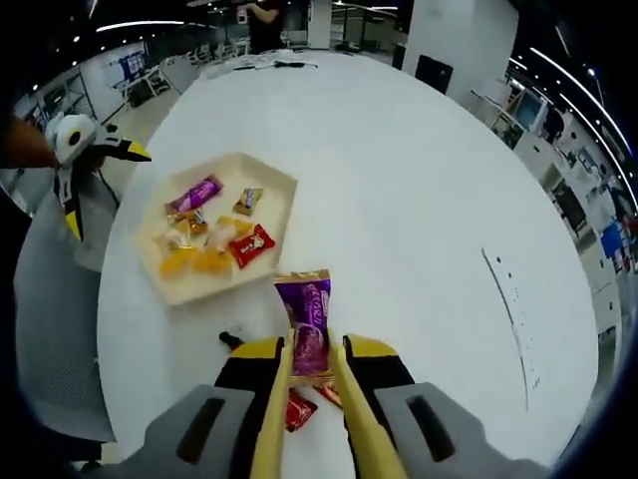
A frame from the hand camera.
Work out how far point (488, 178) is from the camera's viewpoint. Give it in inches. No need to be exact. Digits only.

14

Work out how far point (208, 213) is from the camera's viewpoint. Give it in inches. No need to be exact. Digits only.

10

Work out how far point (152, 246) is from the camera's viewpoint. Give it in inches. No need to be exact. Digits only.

8

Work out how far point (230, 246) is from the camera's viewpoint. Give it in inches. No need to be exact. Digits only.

8

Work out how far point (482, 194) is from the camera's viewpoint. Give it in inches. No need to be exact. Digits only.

12

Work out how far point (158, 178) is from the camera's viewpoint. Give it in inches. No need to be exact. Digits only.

12

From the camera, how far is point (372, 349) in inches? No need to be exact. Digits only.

3

